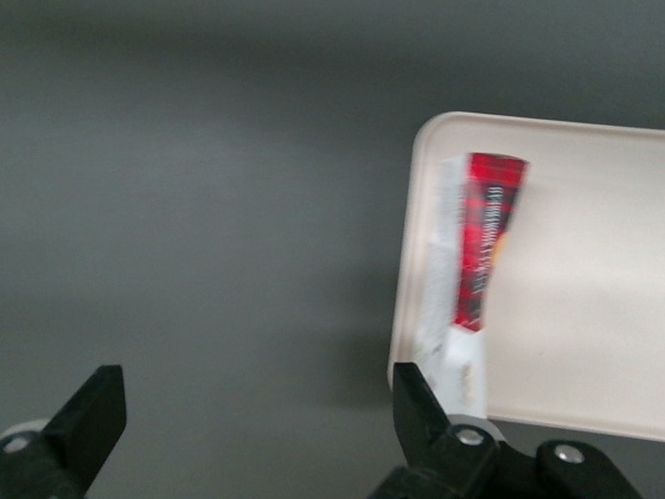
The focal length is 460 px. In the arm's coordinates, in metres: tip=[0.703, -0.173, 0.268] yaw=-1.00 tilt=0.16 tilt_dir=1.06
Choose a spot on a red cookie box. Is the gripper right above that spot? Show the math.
Red cookie box: at (484, 242)
Spot straight below the gripper: (296, 270)
Offset right in the picture ≈ 0.132 m
Offset up in the picture ≈ 0.032 m
Picture right, in the arm's axes = (cos(yaw), sin(yaw)) = (cos(-1.00), sin(-1.00)) = (0.540, -0.841)
Picture up, in the arm's axes = (-sin(yaw), cos(yaw)) = (0.841, 0.540)
Move = offset right * picture right + offset up * picture up = 0.132 * (0.540, -0.841) + 0.032 * (0.841, 0.540) = (0.098, -0.094) m
Target = tip + move = (0.703, -0.173) + (0.098, -0.094) = (0.801, -0.267) m
Distance to move = sqrt(0.098^2 + (-0.094)^2) = 0.136 m
Lined up (within 0.02 m)? 0.136 >= 0.02, so no
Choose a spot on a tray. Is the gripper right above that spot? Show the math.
Tray: at (582, 286)
Spot straight below the gripper: (296, 270)
Offset right in the picture ≈ 0.253 m
Offset up in the picture ≈ -0.016 m
Picture right, in the arm's axes = (cos(yaw), sin(yaw)) = (cos(-1.00), sin(-1.00)) = (0.540, -0.841)
Picture up, in the arm's axes = (-sin(yaw), cos(yaw)) = (0.841, 0.540)
Move = offset right * picture right + offset up * picture up = 0.253 * (0.540, -0.841) + (-0.016) * (0.841, 0.540) = (0.123, -0.221) m
Target = tip + move = (0.703, -0.173) + (0.123, -0.221) = (0.826, -0.394) m
Distance to move = sqrt(0.123^2 + (-0.221)^2) = 0.253 m
Lined up (within 0.02 m)? 0.253 >= 0.02, so no
